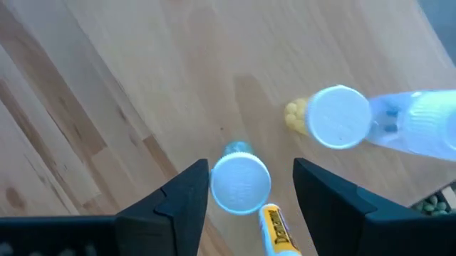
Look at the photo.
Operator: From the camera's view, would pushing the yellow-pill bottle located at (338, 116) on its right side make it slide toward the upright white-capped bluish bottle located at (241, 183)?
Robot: Yes.
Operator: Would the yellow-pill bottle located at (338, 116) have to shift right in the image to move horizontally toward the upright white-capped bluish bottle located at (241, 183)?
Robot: No.
